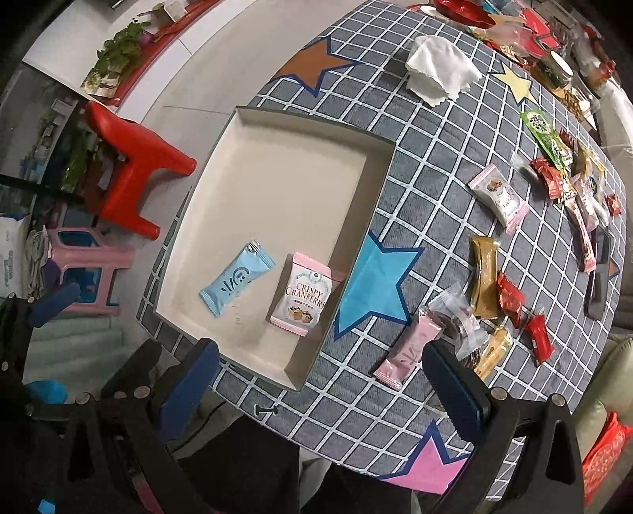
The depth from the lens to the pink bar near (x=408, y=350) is 23.0 cm.
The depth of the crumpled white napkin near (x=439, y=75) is 21.0 cm.
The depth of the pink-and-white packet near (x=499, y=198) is 21.7 cm.
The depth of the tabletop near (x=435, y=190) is 24.1 cm.
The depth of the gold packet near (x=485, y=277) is 22.0 cm.
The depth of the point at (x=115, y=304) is 86.9 cm.
